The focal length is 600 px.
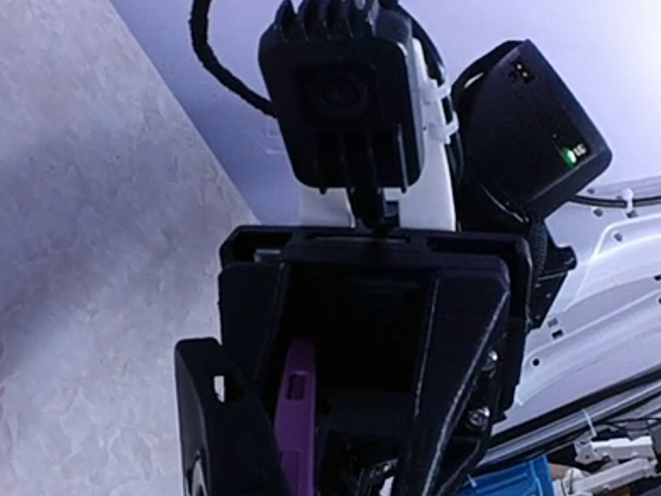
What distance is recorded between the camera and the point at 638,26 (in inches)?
21.95

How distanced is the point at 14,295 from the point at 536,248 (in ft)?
0.817

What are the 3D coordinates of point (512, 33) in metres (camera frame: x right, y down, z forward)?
(0.193, -0.224, 0.582)

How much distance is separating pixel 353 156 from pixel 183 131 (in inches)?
16.77

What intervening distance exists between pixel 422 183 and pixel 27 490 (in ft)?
0.663

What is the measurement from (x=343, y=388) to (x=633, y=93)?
1.864 feet

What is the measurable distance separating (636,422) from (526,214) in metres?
0.607

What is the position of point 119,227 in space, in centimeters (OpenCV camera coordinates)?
(-13.9, -1.5, 37.9)

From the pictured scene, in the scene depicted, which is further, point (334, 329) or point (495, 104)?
point (495, 104)

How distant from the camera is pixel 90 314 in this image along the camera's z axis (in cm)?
31.4

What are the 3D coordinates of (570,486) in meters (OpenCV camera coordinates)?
(0.580, 0.546, 1.264)

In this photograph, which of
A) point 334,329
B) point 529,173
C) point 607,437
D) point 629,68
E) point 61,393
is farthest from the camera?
point 607,437

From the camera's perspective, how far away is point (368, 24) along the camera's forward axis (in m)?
0.126

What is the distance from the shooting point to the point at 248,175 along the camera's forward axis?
66.8 cm

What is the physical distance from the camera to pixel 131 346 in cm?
33.1

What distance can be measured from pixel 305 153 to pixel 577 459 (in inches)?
51.73

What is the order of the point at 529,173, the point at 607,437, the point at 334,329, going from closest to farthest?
the point at 334,329, the point at 529,173, the point at 607,437

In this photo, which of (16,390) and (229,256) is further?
(16,390)

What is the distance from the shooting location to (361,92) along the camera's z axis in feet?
0.451

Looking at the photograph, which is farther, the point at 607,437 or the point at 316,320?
the point at 607,437

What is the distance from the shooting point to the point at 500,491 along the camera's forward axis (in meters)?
0.732

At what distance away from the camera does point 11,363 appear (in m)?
0.245

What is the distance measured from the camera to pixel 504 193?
0.794ft
